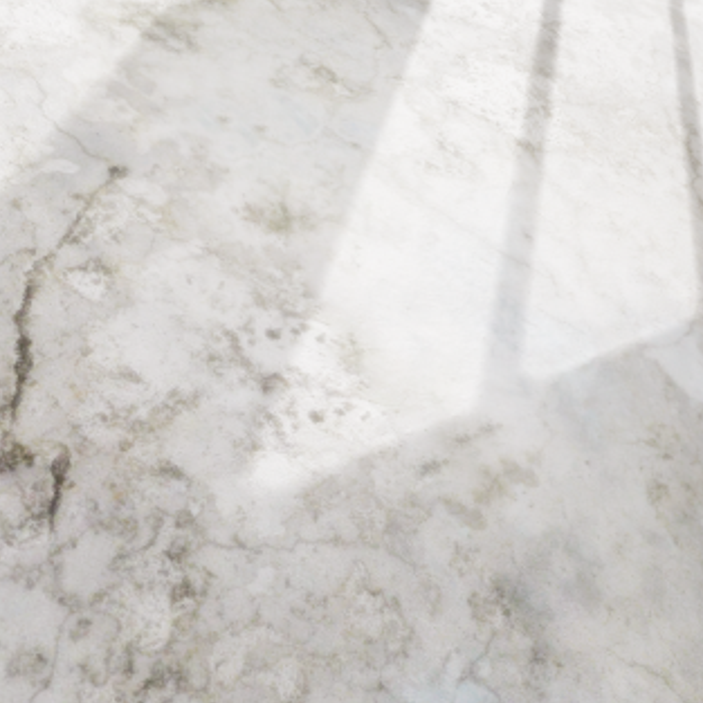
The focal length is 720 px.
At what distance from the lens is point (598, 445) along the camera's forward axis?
2.28 meters

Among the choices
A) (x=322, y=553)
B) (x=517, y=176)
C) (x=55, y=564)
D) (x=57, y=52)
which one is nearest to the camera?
(x=55, y=564)

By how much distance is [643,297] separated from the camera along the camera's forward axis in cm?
283

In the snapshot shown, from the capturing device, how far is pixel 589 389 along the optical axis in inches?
95.0

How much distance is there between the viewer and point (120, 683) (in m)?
1.43

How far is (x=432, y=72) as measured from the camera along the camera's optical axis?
3.25 metres

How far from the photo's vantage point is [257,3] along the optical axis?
121 inches

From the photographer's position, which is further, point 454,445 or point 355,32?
point 355,32

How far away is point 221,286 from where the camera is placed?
2118 mm

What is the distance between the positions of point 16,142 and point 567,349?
187 centimetres

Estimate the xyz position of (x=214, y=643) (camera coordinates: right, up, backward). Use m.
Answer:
(-0.29, -0.63, -1.54)

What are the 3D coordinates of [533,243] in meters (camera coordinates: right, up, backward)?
(0.71, 0.41, -2.78)

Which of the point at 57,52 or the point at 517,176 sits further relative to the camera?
the point at 517,176

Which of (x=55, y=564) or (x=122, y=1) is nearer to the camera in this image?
(x=55, y=564)

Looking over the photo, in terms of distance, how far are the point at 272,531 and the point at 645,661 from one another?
106cm

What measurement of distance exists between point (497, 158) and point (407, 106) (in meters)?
0.43

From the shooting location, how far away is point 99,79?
8.04 feet

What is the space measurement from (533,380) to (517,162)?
3.80ft

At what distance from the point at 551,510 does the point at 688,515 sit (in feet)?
1.71

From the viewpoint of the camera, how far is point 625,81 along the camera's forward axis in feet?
12.9

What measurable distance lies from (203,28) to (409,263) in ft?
4.18

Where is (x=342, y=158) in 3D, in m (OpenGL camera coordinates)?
(-0.03, 0.71, -2.67)

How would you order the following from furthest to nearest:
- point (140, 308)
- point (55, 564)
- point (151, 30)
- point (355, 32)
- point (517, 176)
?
point (355, 32)
point (517, 176)
point (151, 30)
point (140, 308)
point (55, 564)
